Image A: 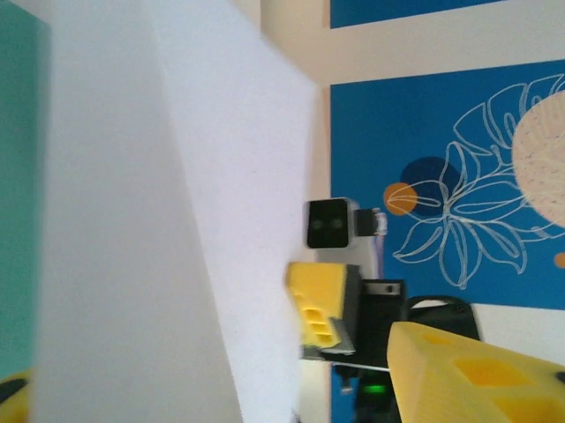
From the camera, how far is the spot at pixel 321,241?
Around 285 mm.
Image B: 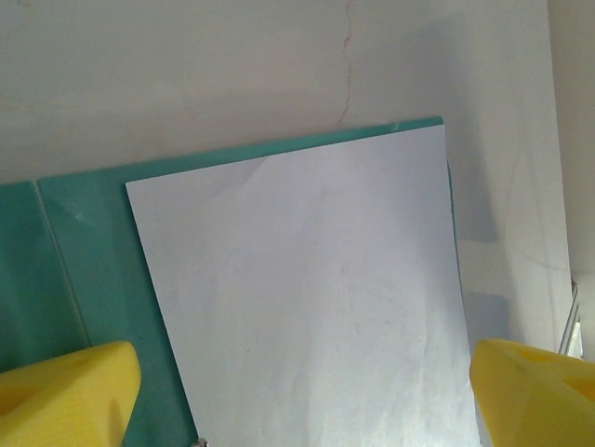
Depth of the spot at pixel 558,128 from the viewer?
Somewhere near 562 mm.
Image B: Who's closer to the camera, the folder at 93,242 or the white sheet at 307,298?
Closer: the folder
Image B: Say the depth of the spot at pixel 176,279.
Its depth is about 109 mm.
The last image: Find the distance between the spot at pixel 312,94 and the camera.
153 mm.
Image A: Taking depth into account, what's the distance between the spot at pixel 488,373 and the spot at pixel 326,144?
Roughly 646 mm in a straight line.
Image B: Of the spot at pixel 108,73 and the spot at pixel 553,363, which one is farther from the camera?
The spot at pixel 108,73, I'd say.
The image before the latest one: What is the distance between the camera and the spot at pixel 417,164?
I'd say 643 mm.
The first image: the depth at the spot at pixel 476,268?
Looks like 616 mm.
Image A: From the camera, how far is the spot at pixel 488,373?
About 70 mm from the camera.
